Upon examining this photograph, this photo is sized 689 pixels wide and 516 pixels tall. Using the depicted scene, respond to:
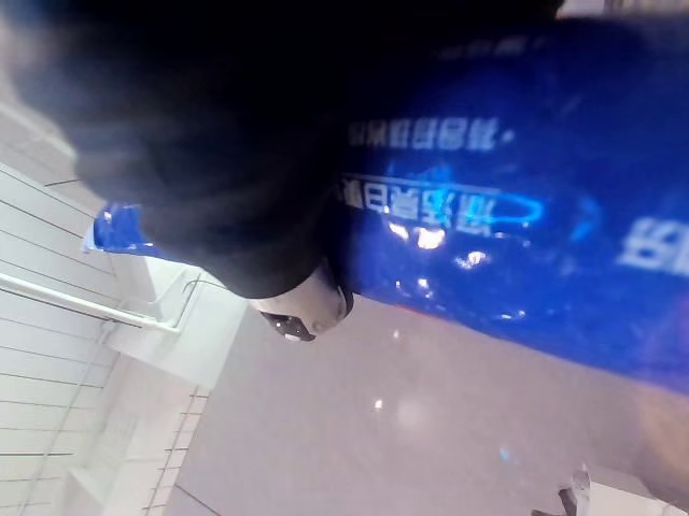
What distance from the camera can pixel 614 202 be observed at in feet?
0.169

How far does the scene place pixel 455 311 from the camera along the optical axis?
7.5cm

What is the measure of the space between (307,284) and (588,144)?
0.068m

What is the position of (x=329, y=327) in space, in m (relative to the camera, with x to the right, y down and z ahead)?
(-0.003, 0.021, 0.111)

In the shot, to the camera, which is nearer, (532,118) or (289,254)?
(532,118)

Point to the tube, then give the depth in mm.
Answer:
(517, 215), 66 mm

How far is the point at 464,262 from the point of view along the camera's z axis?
0.237 feet

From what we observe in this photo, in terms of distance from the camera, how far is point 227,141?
54 mm

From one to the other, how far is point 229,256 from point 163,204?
1.7 cm

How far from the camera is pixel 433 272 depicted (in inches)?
2.93

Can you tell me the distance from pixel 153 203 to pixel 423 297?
63 mm

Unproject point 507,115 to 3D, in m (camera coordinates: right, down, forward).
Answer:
(0.032, -0.028, 0.060)

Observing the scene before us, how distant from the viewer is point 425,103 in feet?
0.206

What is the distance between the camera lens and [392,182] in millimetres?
74

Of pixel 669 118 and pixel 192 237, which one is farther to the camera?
pixel 192 237

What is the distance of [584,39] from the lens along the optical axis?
46 mm

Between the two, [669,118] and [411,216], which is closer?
[669,118]

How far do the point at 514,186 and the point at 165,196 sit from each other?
2.69 inches
